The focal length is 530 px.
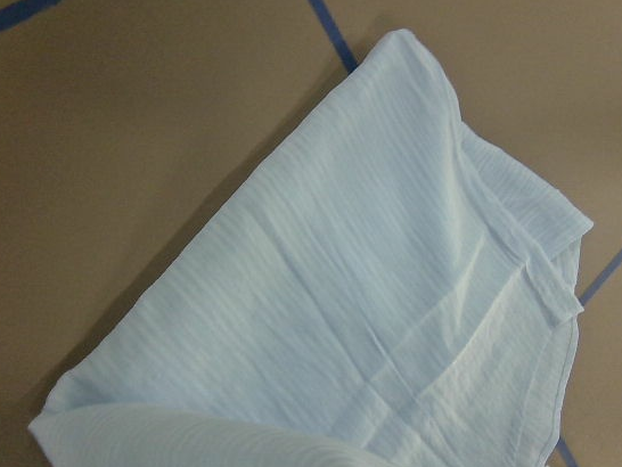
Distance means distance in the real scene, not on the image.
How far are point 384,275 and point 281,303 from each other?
7.9cm

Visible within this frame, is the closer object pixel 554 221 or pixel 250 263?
pixel 250 263

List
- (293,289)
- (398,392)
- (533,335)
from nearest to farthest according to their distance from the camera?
(293,289), (398,392), (533,335)

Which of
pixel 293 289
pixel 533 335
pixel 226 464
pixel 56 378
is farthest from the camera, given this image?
pixel 533 335

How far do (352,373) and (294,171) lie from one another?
142 mm

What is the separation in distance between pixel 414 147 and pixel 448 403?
19.4 cm

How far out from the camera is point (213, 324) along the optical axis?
12.61 inches

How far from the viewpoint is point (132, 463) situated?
22.5 centimetres

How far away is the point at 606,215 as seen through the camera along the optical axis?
47.7 cm

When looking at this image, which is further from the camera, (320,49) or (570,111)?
(570,111)

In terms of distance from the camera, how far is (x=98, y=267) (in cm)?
29.8

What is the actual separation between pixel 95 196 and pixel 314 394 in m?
0.183

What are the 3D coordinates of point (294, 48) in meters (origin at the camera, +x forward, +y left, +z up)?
(0.349, 0.011, 0.121)

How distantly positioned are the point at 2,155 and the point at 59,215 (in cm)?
4.1

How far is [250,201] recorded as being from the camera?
332 millimetres

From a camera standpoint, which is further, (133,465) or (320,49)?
(320,49)

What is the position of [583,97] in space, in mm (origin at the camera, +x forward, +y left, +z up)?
(464, -243, 121)

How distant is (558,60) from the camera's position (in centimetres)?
45.1

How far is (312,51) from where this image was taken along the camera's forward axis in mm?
354

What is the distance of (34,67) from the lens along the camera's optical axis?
11.32 inches

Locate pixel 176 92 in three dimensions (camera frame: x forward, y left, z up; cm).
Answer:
(31.7, 8.0, 8.3)

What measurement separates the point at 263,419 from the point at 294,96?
0.685ft

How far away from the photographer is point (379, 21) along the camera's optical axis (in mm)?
377
